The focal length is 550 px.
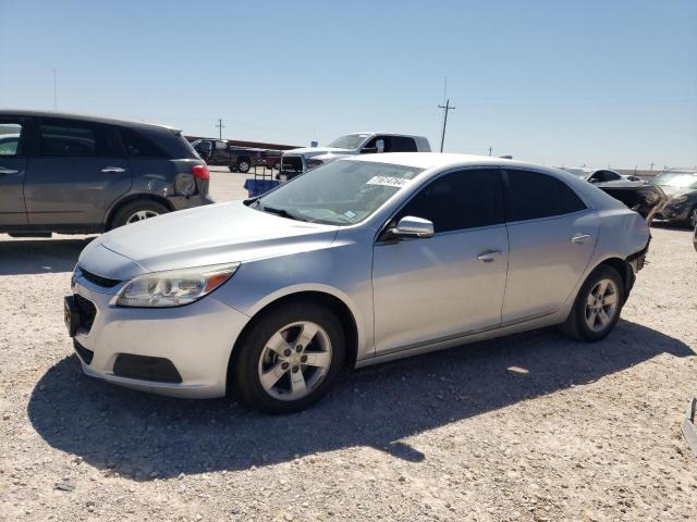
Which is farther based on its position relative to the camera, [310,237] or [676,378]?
[676,378]

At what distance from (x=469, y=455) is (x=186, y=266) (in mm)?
1814

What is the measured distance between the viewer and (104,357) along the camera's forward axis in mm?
2914

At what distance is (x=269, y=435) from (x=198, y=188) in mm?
4866

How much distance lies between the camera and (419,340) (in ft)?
11.8

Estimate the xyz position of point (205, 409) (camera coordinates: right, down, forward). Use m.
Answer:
(-0.84, 0.87, 3.20)

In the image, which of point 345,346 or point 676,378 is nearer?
point 345,346

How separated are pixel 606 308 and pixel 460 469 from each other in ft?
8.80

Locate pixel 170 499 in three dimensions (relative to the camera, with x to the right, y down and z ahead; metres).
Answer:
(-0.79, 1.05, 2.41)

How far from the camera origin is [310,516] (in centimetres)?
237

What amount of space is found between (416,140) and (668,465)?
13.0 meters

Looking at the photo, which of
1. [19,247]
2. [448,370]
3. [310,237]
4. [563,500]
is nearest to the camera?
[563,500]

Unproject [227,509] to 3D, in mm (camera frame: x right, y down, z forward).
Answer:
(-528, 1083, 2375)

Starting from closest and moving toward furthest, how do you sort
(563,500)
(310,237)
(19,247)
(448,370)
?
(563,500)
(310,237)
(448,370)
(19,247)

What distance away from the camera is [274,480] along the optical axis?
2594 mm

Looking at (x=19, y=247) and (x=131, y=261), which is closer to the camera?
(x=131, y=261)

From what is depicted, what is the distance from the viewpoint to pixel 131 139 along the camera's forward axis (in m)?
6.78

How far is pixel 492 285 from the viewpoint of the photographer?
12.6 feet

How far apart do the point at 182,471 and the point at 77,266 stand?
150cm

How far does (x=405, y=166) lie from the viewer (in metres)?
3.91

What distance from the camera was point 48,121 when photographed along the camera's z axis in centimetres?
641

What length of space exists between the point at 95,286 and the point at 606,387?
135 inches

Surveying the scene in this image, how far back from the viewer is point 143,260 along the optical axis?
3.00 meters
